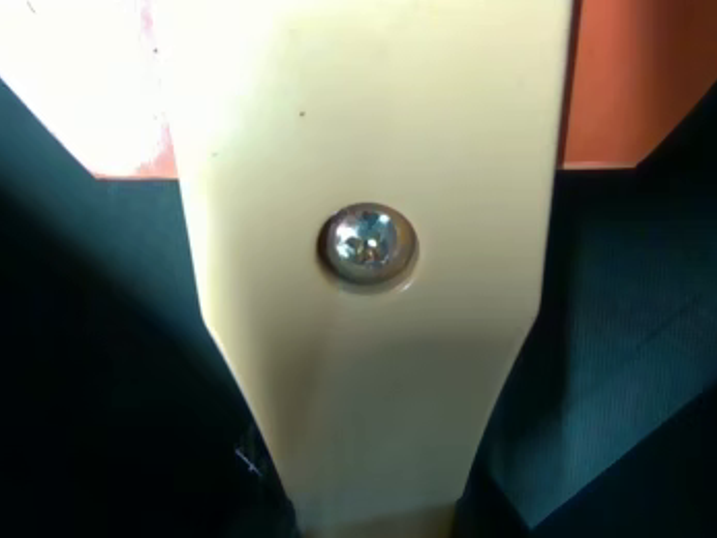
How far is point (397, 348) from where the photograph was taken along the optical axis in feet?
0.22

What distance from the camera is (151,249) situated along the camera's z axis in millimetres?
144

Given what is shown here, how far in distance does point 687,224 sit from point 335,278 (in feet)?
0.32

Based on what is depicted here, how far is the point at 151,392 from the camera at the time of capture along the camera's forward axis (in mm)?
154

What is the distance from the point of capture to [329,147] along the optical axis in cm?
5.7

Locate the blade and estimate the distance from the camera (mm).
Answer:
(331,1), 52 mm

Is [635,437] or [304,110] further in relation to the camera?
[635,437]

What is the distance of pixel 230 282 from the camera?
6.3cm

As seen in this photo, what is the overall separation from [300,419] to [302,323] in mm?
11

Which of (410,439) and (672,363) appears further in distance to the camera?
(672,363)

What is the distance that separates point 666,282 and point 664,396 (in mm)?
26

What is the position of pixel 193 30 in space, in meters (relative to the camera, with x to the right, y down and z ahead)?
(-0.013, -0.019, 0.053)

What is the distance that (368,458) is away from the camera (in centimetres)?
7.2

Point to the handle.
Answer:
[362,311]

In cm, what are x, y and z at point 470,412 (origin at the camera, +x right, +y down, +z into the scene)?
(1.2, 1.5, 6.9)

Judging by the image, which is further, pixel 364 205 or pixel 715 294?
pixel 715 294

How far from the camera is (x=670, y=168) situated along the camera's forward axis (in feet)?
0.43

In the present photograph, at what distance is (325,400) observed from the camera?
6.9 centimetres
